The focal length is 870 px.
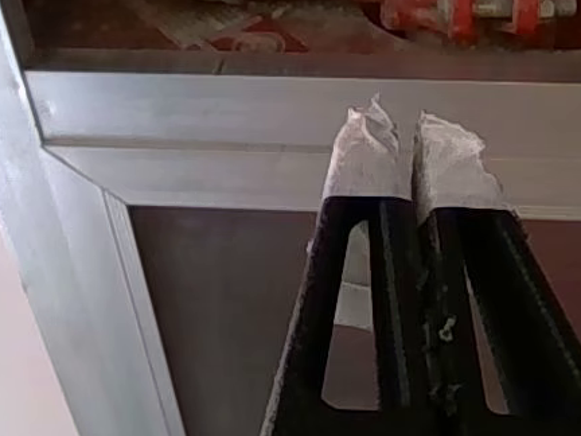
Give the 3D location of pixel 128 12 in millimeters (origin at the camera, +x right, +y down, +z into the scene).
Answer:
(-77, -99, 420)

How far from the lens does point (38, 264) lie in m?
0.474

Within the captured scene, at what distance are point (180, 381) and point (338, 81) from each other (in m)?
0.237

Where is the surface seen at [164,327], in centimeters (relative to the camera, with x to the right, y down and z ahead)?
(-6.8, 6.0, 49.3)

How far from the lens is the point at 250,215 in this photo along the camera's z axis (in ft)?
1.394

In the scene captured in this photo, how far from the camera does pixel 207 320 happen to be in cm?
48.4

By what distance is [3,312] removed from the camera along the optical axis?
0.857m

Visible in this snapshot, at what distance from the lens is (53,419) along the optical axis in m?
0.971

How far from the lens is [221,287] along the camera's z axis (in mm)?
463

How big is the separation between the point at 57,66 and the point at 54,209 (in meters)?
0.084

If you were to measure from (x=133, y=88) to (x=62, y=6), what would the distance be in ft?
0.236

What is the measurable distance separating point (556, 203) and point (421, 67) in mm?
90

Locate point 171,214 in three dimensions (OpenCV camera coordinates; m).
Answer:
(-0.057, -0.003, 0.433)

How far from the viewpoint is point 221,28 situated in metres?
0.415

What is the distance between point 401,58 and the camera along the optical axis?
371 millimetres

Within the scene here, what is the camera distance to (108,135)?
40.5 centimetres

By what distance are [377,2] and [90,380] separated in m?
0.284
